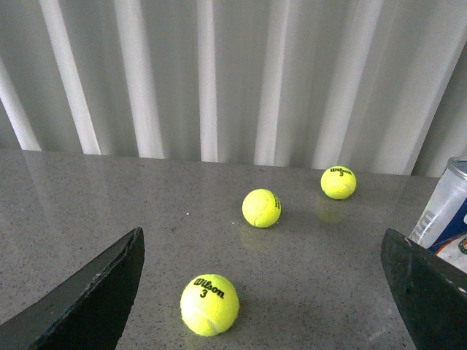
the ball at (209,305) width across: 68 millimetres
